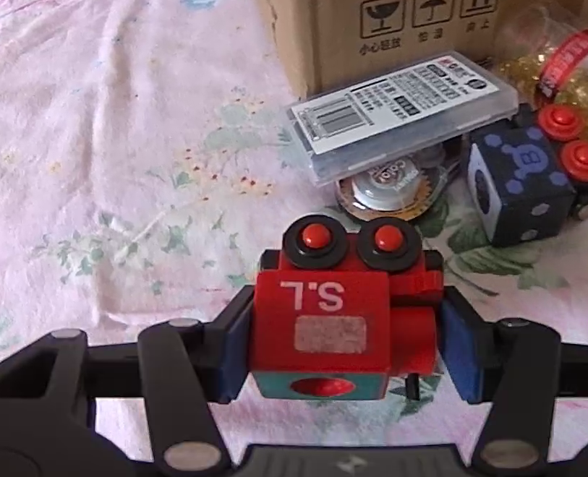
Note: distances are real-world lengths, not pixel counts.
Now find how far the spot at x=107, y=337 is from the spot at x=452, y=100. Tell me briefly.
About 15.6 cm.
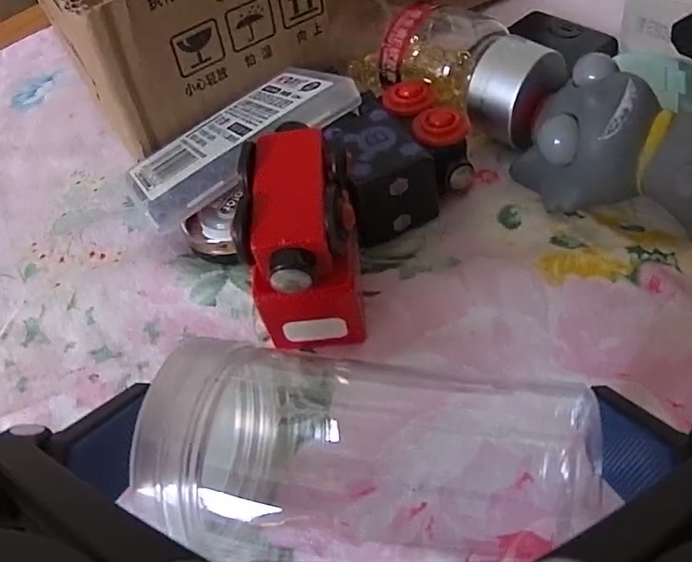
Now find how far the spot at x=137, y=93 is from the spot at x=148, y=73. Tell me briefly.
About 0.9 cm.
